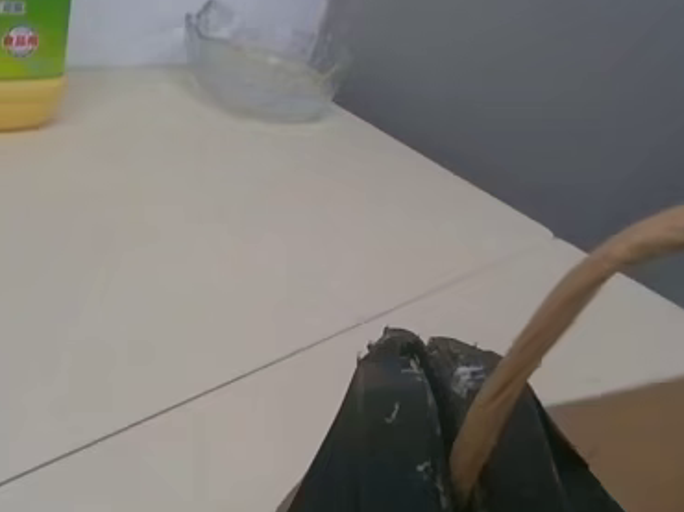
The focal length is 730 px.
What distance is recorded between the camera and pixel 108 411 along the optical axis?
1.039ft

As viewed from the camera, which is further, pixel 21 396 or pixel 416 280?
pixel 416 280

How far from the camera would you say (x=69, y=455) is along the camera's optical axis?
11.39 inches

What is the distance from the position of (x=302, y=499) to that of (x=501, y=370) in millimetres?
22

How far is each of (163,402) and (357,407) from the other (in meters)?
0.277

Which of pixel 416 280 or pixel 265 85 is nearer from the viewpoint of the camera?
pixel 416 280

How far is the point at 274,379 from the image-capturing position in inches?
14.48

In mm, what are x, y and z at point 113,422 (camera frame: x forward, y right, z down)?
(312, -98, 72)

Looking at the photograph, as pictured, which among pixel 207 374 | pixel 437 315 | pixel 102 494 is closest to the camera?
pixel 102 494

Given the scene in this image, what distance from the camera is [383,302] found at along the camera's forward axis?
1.537 feet

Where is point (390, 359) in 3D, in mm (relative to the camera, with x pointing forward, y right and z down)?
(83, 6, 12)

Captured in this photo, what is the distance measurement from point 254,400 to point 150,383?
49 millimetres

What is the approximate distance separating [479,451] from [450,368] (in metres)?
0.013

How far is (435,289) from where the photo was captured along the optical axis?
505 mm

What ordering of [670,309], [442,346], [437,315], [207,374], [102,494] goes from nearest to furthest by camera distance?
[442,346] → [102,494] → [207,374] → [437,315] → [670,309]

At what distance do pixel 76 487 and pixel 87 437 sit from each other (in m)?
0.027

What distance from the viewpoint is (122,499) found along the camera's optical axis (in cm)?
27.9

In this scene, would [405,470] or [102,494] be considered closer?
[405,470]

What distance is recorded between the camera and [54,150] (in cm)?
52.0

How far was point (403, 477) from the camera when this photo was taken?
0.062m

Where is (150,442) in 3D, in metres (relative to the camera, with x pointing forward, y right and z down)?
(0.308, -0.081, 0.079)

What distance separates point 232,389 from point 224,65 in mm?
400

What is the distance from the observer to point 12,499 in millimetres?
264
